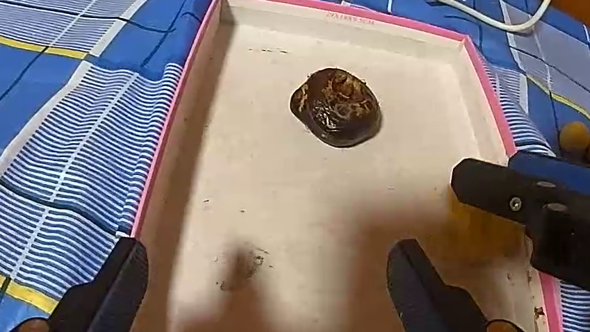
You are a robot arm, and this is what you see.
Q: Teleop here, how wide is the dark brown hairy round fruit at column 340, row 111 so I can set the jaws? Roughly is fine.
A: 0.05 m or so.
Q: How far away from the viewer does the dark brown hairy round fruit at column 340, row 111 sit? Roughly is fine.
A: Close to 0.23 m.
